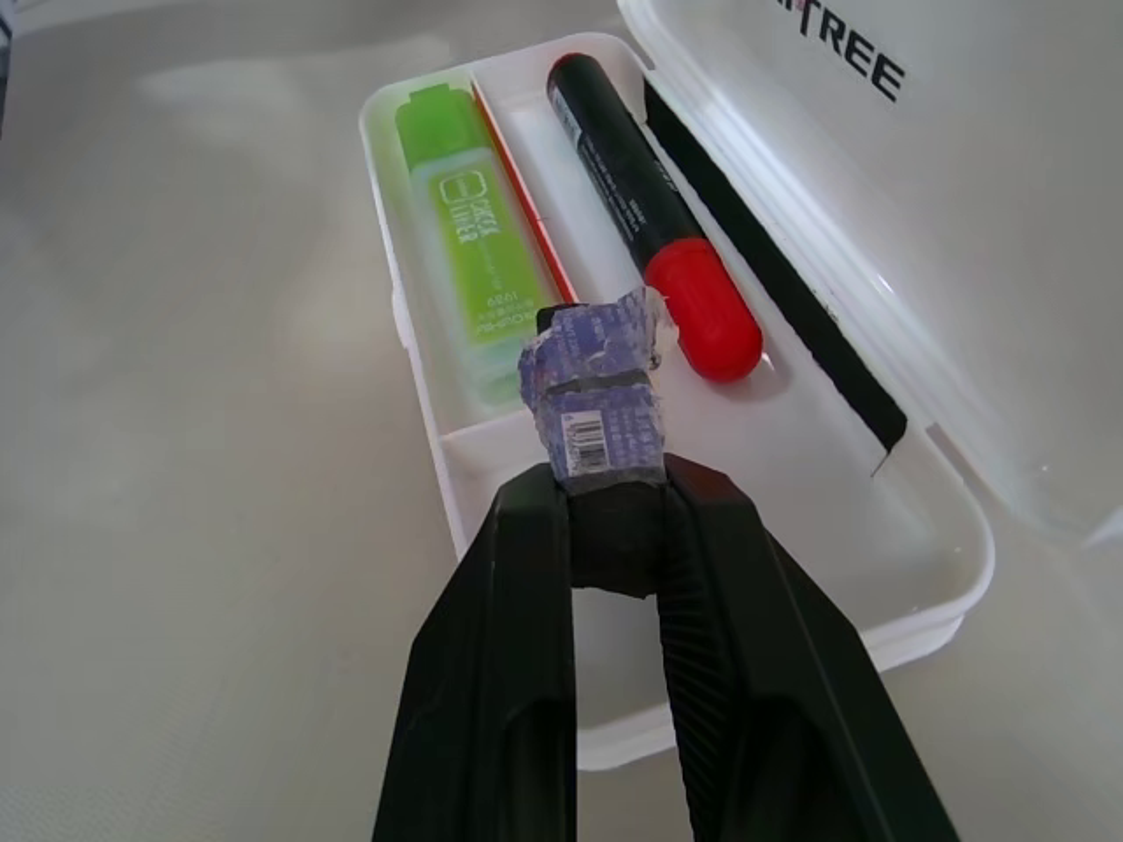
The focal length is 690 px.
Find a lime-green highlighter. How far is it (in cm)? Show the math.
Location: (485, 267)
Edges: (425, 260), (527, 224)
Size in the image = sqrt((527 - 425)^2 + (260 - 224)^2) = 108 px
Real size: about 2.6 cm
Depth = focal length * real size / size in the image = 690 * 2.6 / 108 = 16.6 cm
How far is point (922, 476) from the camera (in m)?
0.130
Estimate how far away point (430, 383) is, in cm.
14.8
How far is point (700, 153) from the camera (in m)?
0.174
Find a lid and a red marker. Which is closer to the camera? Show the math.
Lid: pixel (439, 121), depth: about 18.7 cm
Red marker: pixel (676, 258), depth: about 15.1 cm
Compare the depths: 15.1 < 18.7
Closer: red marker
